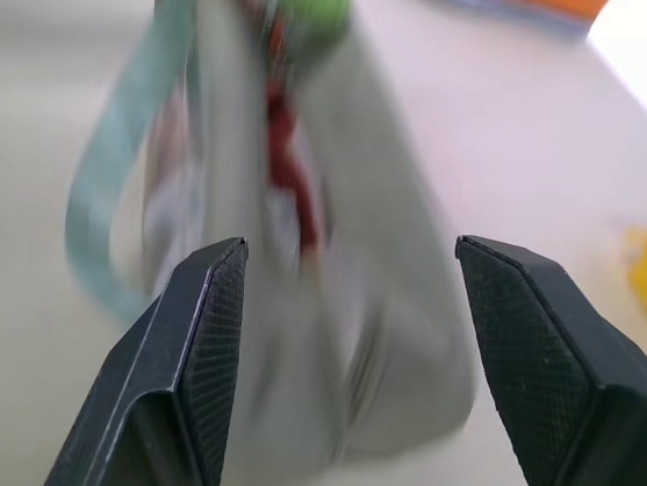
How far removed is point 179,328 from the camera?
0.213 ft

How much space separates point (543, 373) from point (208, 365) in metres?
0.049

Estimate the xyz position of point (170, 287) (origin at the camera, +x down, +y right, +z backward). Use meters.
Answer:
(0.007, -0.024, -0.073)

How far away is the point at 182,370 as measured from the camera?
0.060 meters

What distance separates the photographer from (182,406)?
0.059 meters

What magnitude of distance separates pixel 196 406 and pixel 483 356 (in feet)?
0.181

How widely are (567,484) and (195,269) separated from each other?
6.4 centimetres

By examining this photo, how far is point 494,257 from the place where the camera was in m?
0.085

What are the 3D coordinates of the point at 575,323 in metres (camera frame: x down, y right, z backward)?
(0.011, 0.035, -0.065)

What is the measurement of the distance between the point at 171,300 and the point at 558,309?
2.26 inches

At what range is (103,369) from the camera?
0.061 metres

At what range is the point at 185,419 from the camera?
6.0cm

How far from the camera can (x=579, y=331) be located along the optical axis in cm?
6.4

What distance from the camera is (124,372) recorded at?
60 mm

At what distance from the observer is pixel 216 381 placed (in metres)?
0.072

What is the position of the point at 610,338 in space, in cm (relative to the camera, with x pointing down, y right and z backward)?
(1.3, 3.9, -6.3)
